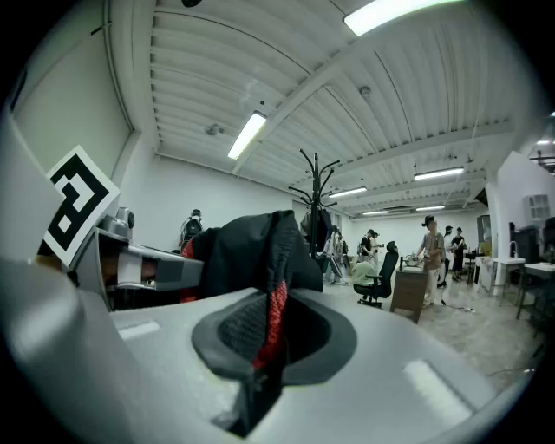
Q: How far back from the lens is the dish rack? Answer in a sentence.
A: This photo doesn't show any dish rack.
Q: Where in the image do you see a coat rack, and how far from the camera (in feet)?
A: (x=316, y=212), 2.7 feet
